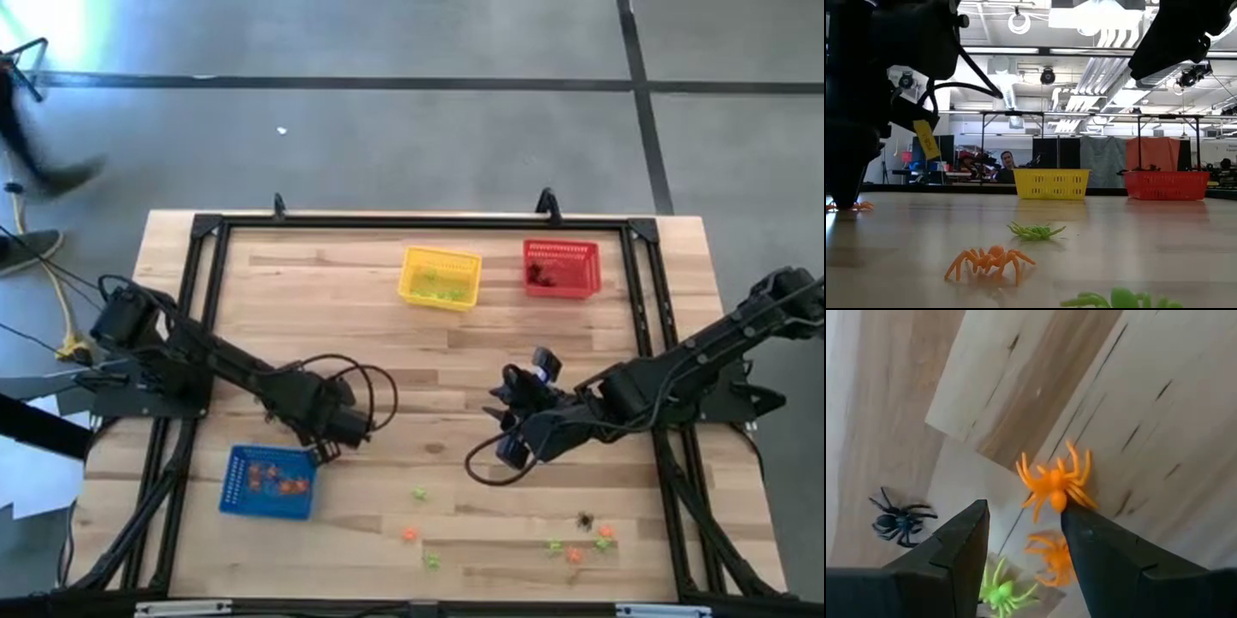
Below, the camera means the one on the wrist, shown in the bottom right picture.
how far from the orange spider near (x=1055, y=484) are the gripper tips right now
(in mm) approximately 17 mm
